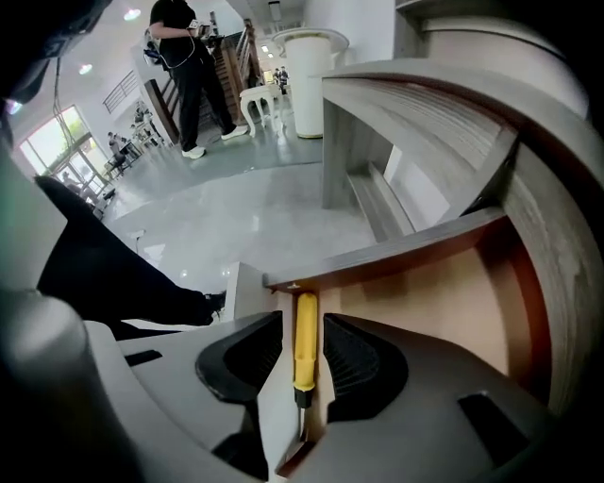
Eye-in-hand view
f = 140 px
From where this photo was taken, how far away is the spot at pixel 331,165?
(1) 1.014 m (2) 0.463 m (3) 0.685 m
(3)

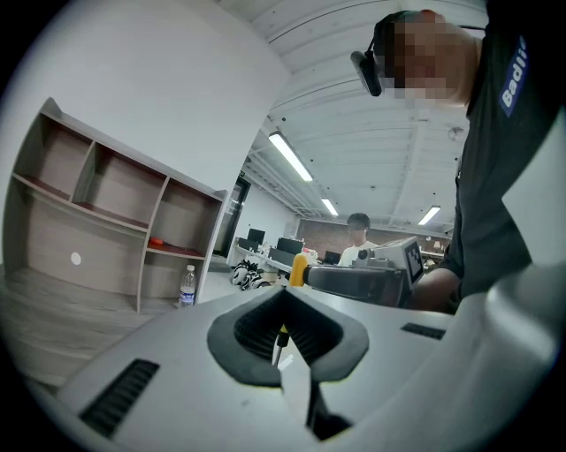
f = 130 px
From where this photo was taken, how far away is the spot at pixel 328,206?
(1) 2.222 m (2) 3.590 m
(2)

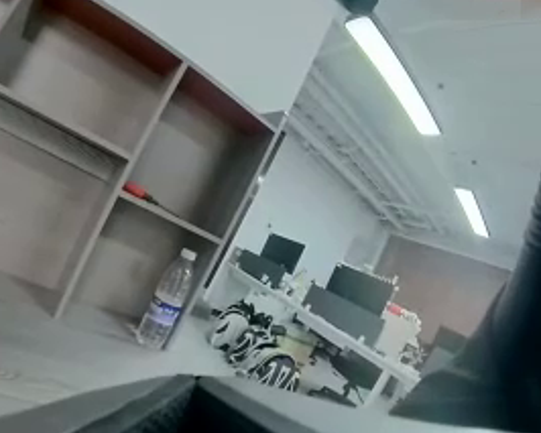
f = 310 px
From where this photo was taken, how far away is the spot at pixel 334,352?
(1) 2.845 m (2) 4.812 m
(1)

